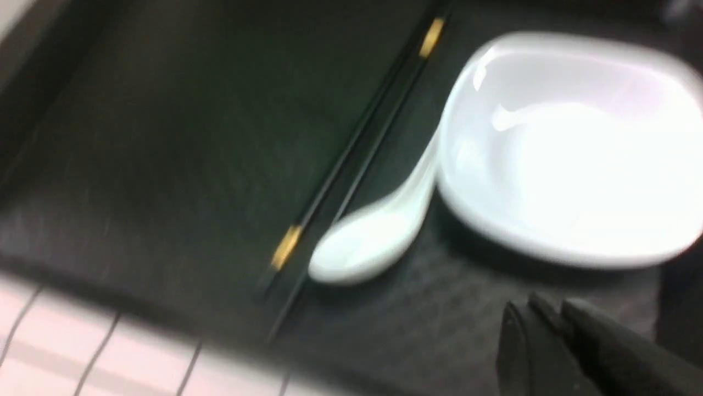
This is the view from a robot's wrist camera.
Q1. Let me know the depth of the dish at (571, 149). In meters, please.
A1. 0.272 meters

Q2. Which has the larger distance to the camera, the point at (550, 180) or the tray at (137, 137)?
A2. the tray at (137, 137)

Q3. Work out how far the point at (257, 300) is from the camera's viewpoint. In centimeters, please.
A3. 25.9 centimeters

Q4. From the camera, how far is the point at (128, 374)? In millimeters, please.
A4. 252 millimeters

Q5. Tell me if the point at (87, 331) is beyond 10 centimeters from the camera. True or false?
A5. true

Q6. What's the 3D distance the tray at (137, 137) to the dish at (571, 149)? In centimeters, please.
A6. 25.6 centimeters

